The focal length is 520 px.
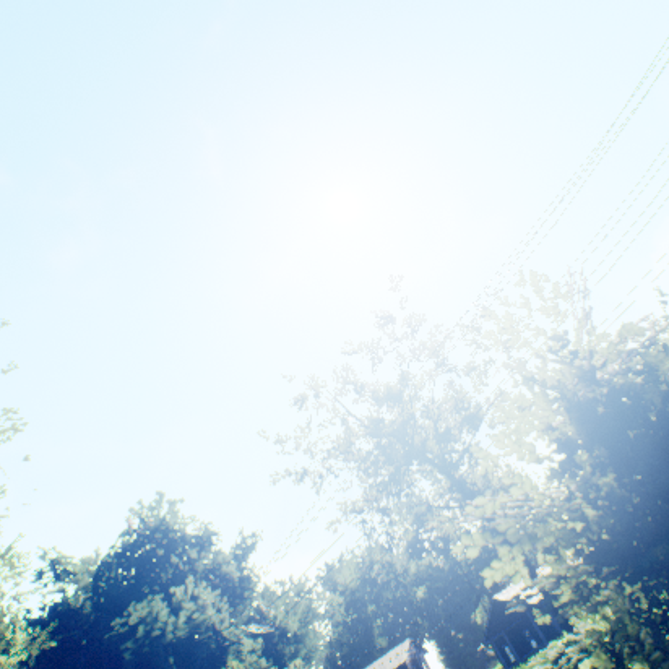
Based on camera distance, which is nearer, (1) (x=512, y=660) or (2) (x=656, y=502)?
(2) (x=656, y=502)

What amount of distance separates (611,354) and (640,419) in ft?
1.77

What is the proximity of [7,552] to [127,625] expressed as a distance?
9023mm

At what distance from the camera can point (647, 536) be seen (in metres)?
3.13

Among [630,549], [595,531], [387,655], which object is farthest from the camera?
[387,655]

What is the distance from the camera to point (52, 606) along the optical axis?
154 ft

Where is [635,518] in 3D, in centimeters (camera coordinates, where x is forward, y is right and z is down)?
(327, 196, 118)

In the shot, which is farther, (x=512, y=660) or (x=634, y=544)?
(x=512, y=660)

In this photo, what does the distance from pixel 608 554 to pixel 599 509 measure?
295mm

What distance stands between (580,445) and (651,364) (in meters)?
0.79

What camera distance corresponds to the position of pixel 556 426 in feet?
11.6

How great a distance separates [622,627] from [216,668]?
141 ft

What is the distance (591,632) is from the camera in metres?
3.56

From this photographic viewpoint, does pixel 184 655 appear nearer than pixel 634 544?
No

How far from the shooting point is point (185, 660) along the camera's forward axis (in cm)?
3871

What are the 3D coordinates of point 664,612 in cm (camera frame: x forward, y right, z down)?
(291, 190, 158)

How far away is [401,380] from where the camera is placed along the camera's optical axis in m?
30.8

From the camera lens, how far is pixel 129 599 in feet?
137

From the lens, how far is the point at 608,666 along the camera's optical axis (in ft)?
12.7

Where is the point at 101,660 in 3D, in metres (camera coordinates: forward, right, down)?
(36.57, -14.32, 20.30)

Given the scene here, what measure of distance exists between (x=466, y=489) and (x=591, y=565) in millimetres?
31924

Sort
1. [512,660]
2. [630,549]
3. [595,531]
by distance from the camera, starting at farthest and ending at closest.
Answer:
[512,660] → [595,531] → [630,549]

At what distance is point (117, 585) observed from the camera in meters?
41.5
